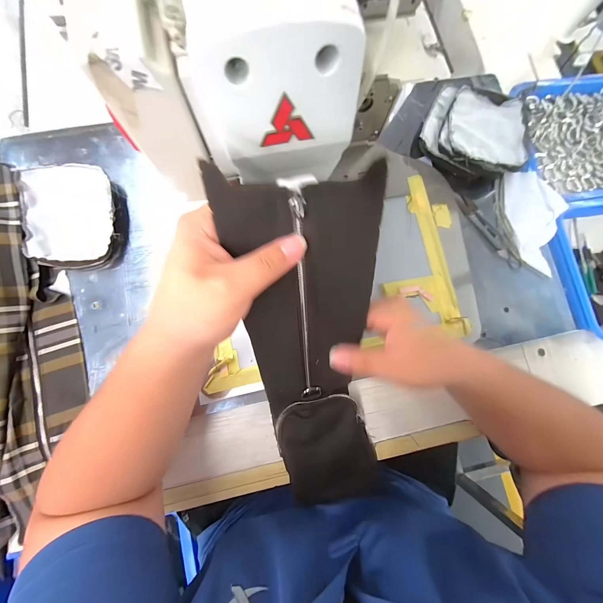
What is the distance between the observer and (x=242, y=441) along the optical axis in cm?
35.3

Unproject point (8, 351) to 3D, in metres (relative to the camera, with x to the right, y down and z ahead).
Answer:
(-0.369, 0.063, 0.321)

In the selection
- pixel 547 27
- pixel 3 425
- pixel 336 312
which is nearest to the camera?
pixel 336 312

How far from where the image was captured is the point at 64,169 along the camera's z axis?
0.34m

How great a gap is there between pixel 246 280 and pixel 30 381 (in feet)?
1.22

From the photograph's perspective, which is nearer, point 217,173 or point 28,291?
point 217,173

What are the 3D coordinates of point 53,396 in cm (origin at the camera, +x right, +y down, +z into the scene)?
(-32.0, 12.3, 32.8)

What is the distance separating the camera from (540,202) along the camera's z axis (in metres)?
0.38

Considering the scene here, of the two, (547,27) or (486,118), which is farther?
(547,27)

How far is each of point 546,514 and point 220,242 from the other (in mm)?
404

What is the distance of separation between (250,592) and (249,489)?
12.7 cm

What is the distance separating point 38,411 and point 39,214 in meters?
0.26

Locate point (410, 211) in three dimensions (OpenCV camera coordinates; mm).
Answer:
(169, -139, 394)

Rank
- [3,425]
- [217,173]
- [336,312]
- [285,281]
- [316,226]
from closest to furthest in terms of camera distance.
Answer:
[217,173] → [316,226] → [285,281] → [336,312] → [3,425]

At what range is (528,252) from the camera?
38.4cm

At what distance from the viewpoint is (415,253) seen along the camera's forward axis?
1.269 feet

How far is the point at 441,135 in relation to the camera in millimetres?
398

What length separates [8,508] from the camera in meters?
0.31

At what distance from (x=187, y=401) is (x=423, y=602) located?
25.5 centimetres

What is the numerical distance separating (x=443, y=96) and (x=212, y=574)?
0.68 m

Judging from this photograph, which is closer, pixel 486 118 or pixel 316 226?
pixel 316 226

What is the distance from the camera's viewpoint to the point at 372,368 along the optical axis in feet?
0.78

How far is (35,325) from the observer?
34.0cm
